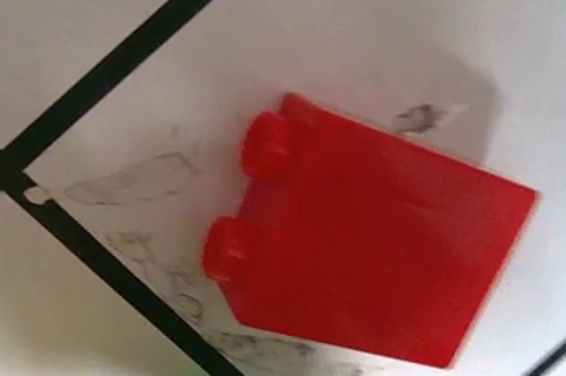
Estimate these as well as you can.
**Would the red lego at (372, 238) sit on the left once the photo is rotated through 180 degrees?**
yes

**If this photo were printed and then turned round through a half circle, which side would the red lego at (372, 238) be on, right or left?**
left

